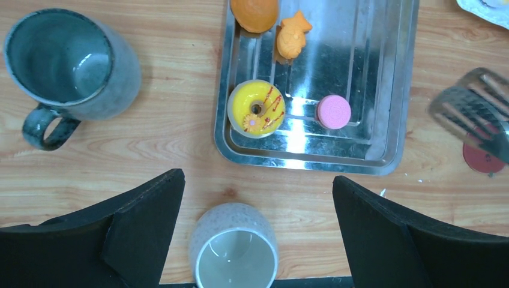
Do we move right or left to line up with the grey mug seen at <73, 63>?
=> left
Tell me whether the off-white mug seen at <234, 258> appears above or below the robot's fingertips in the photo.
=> below
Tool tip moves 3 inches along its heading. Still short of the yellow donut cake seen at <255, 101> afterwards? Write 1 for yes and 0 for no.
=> 1
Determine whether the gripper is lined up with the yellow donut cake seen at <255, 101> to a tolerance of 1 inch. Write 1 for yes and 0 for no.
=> 0
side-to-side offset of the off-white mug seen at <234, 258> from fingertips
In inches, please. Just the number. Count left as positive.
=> +1.2
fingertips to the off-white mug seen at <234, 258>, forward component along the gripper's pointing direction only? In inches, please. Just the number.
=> 0.6
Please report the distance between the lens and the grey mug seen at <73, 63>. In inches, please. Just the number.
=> 11.0
